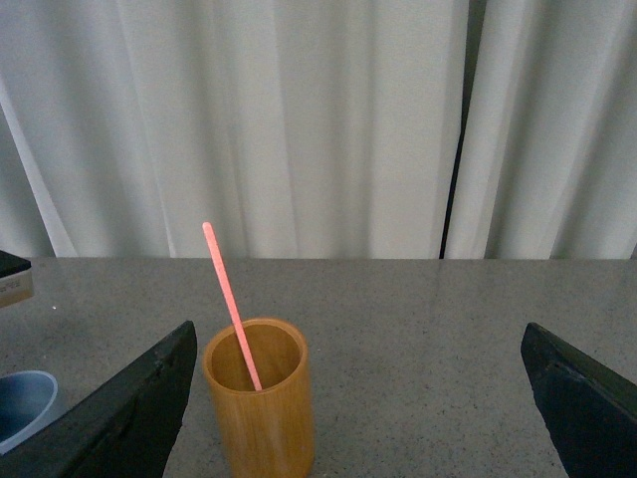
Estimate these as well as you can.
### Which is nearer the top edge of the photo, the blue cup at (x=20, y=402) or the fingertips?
the fingertips

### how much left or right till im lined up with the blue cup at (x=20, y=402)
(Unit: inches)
9.6in left

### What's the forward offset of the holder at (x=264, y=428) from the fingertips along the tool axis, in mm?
roughly 95mm

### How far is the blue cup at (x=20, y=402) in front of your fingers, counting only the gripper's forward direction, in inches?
roughly 5.1in

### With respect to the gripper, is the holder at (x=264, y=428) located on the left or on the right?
left

